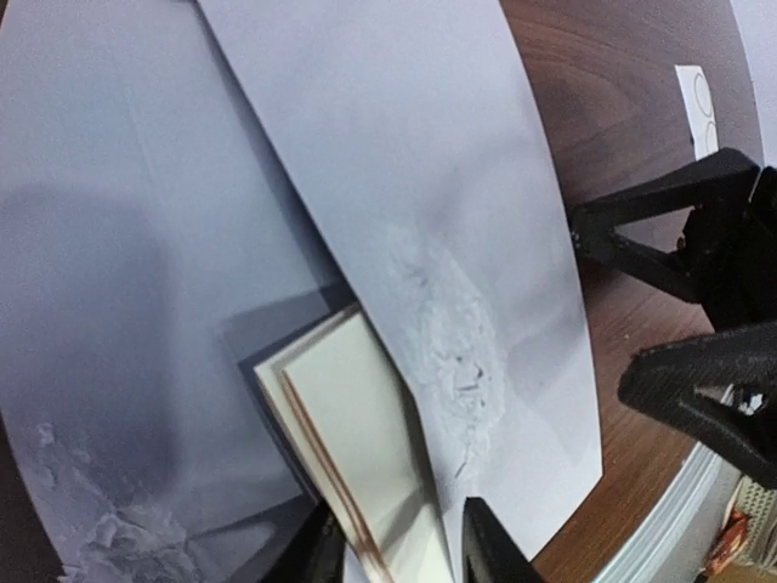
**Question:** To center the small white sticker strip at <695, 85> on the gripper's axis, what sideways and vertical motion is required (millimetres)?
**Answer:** You'd move 206 millimetres to the right and 141 millimetres up.

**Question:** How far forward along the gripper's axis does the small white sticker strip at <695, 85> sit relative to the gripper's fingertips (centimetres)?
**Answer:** Roughly 19.3 centimetres.

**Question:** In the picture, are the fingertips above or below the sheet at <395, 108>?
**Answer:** The fingertips appear below the sheet at <395, 108> in the picture.

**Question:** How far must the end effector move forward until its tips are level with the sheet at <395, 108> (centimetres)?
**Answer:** Around 3.7 centimetres to go.

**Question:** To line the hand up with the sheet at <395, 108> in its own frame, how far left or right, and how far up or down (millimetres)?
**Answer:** The sideways and vertical offset from the gripper's axis to the sheet at <395, 108> is 2 millimetres to the left and 92 millimetres up.

